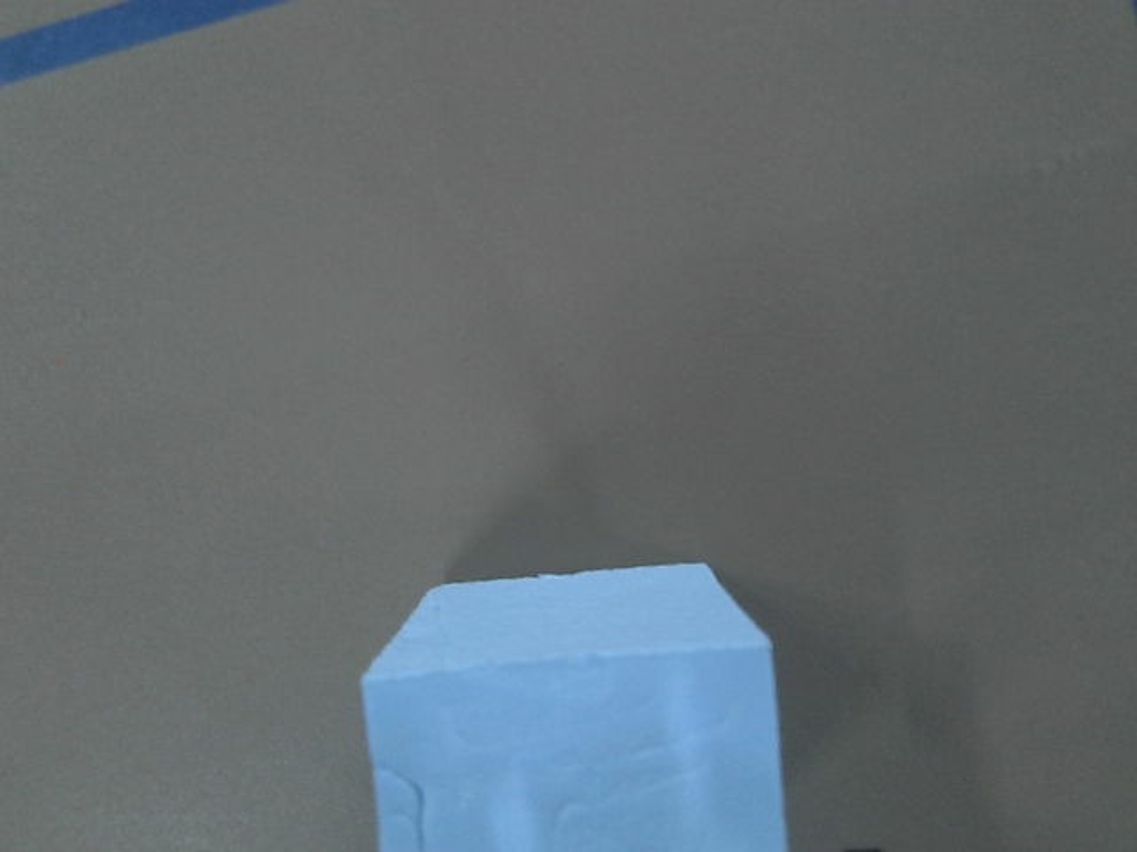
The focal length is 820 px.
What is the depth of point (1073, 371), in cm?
17.5
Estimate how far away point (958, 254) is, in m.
0.175
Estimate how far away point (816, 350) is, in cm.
17.7
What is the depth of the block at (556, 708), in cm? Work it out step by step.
Actual size ~ 6.0 cm
Edge pixels: (363, 708), (777, 708)
Size in pixels = 777 - 363 = 414 px
Distance from the camera = focal length * actual size / size in pixels = 820 * 6.0 / 414 = 11.9 cm
